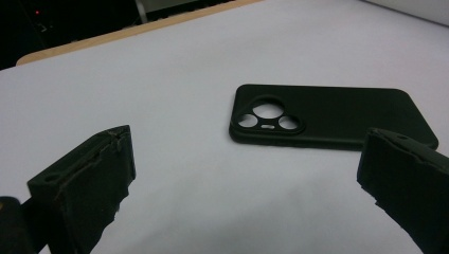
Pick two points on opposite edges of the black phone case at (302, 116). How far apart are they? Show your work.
Actual size ≈ 16.2 cm
Opposite edges: (232, 115), (425, 120)
Apparent size = √((425 - 232)² + (120 - 115)²) = 193 px
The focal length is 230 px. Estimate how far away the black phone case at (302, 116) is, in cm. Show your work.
Depth = focal length · actual size / apparent size = 230 · 16.2 / 193 = 19.3 cm
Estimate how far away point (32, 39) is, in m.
1.12
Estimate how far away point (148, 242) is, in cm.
14.9
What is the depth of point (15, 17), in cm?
104.2
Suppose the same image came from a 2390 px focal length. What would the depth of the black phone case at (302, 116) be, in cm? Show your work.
Depth = focal length · actual size / apparent size = 2390 · 16.2 / 193 = 200.6 cm
